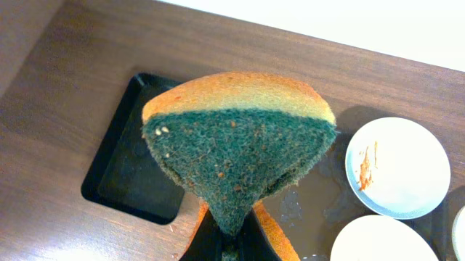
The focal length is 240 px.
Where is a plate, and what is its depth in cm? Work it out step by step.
Pixel: (397, 167)
Edges: (346, 168), (449, 168)
Size in pixels = 449 - 346 = 103 px
True size ≈ 18.4 cm
Depth = focal length · true size / size in pixels = 240 · 18.4 / 103 = 42.9 cm
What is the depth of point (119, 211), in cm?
44.6
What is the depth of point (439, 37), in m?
0.470
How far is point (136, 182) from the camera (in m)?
0.462
